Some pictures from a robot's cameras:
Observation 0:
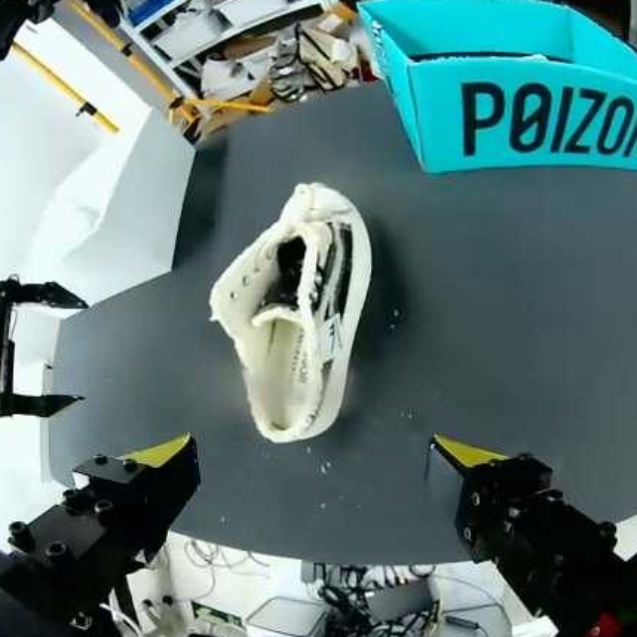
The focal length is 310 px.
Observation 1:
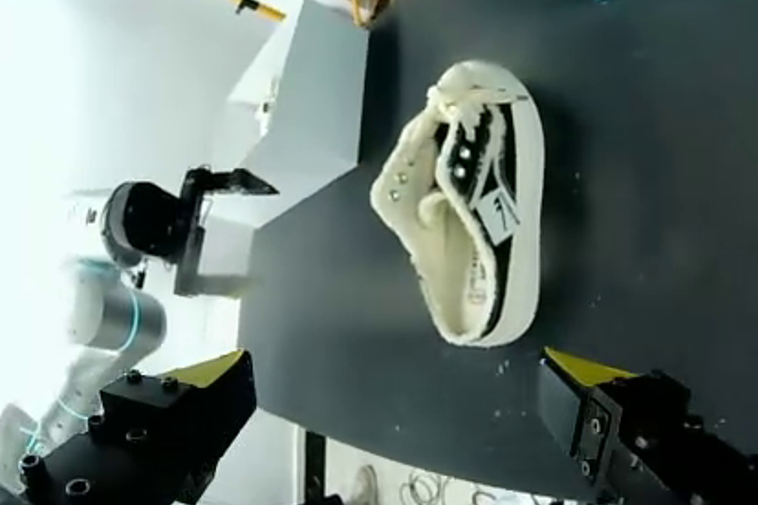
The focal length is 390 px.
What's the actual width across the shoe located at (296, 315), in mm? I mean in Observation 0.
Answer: 135 millimetres
